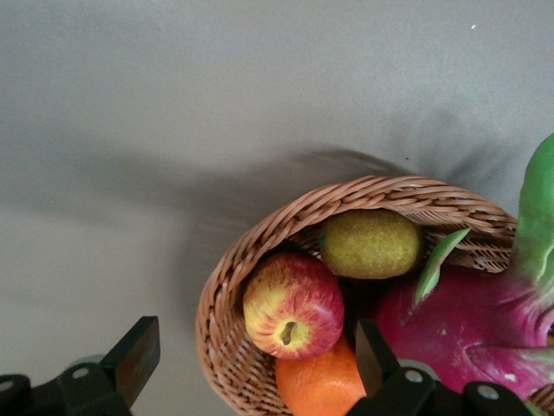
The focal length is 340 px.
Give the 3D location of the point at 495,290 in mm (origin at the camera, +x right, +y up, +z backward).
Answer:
(128, -47, -197)

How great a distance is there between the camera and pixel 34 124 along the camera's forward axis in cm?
22.9

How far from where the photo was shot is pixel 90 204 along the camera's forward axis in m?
0.254

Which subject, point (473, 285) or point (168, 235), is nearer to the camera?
point (473, 285)

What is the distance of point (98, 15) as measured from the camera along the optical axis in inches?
8.08

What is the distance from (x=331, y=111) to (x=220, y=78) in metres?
0.079

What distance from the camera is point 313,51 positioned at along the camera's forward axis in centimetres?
21.9

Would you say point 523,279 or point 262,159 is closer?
point 523,279

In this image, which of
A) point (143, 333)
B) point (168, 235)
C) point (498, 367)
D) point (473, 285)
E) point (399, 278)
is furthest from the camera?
point (168, 235)

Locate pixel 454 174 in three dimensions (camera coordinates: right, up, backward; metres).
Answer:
(0.134, 0.028, -0.255)

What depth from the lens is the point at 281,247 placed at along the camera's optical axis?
0.250 meters

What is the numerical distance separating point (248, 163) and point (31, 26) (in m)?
0.158

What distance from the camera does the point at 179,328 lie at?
30.6 cm

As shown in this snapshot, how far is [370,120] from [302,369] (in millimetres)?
185

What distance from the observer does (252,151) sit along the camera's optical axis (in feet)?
0.798

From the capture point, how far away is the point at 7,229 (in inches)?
10.22

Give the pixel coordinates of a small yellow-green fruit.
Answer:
(370, 243)

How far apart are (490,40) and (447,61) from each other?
29 millimetres
